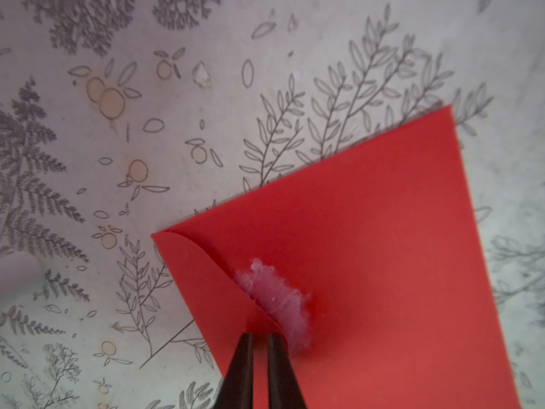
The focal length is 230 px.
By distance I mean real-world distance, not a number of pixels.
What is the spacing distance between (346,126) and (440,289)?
0.059 meters

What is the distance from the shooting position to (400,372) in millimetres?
85

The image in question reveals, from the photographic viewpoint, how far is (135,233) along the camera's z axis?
0.087m

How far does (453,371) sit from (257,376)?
0.072m

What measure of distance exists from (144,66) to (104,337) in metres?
0.110

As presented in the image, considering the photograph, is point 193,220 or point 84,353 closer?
point 193,220

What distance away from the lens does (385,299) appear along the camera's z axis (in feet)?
0.259

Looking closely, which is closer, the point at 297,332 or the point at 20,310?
the point at 297,332

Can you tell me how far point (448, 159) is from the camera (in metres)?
0.067

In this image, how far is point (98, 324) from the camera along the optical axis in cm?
10.0

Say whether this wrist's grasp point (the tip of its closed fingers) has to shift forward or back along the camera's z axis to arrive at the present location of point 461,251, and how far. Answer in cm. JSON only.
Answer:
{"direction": "back", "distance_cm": 2.1}

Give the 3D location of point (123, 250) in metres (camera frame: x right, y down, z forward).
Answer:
(-0.060, 0.017, 0.090)

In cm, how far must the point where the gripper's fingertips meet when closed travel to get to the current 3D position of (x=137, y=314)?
5.6

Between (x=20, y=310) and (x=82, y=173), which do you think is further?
(x=20, y=310)

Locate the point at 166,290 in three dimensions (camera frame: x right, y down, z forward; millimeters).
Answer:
(-43, 33, 90)

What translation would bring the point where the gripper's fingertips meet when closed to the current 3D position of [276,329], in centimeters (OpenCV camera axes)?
(0.4, -0.9, -0.9)

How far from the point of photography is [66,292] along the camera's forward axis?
9.9 centimetres

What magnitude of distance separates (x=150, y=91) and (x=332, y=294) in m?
0.089

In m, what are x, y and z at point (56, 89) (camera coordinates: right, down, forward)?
(-0.075, -0.038, 0.078)

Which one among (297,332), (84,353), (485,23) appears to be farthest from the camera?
(84,353)

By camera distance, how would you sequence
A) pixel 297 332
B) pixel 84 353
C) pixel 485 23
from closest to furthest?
pixel 485 23 → pixel 297 332 → pixel 84 353

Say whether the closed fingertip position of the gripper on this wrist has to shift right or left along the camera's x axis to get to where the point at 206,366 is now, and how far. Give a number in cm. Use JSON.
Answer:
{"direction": "left", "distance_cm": 2.6}

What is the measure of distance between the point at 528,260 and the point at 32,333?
20.7 cm

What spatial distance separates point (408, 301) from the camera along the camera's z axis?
0.258 feet

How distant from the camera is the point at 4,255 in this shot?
9.9 cm

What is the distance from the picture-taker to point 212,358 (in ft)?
0.307

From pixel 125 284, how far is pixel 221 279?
0.142ft
